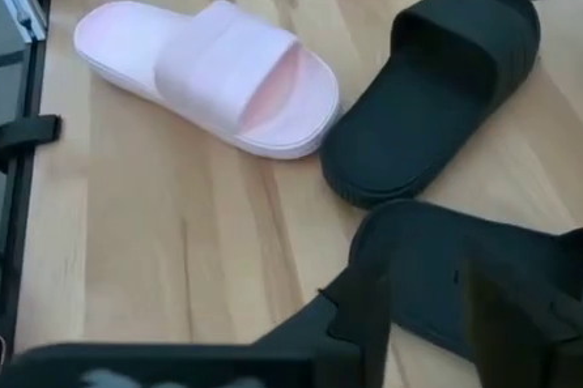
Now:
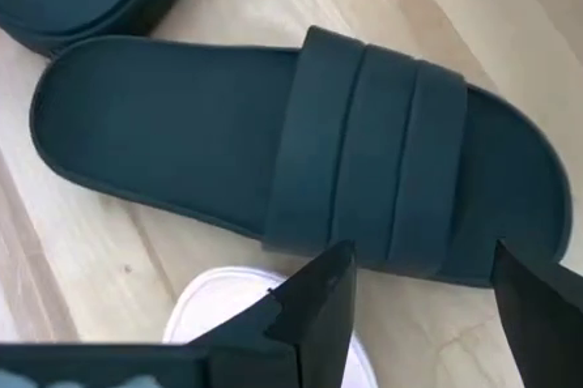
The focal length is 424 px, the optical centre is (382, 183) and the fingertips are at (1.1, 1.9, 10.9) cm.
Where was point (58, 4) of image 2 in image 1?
[376, 169]
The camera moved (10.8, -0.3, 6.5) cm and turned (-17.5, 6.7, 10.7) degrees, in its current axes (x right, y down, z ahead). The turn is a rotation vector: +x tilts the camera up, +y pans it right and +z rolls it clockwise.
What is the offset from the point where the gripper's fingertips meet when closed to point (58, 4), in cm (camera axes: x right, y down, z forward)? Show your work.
Same point in image 1: (376, 169)
Lens distortion: small
With the camera's turn undone = (376, 169) rotated by (17.5, -6.7, -10.7) degrees = (309, 40)
Disparity in x = 309 − 58 = 251 px
Pixels from centre = 309 − 382 = -73 px
Depth = (focal length × move right − pixels from centre × move ahead) / disparity = (424 × 10.8 − (-73) × 6.5) / 251 = (4579.2 − (-474.5)) / 251 = 5053.7 / 251 = 20.1 cm
Right of the camera ≈ -15.6 cm
Down from the camera ≈ -8.6 cm
Offset = (right, down, depth) − fingertips = (-15.6, -8.6, 20.1) − (1.1, 1.9, 10.9) = (-16.7, -10.5, 9.2) cm
Between the fingers? no
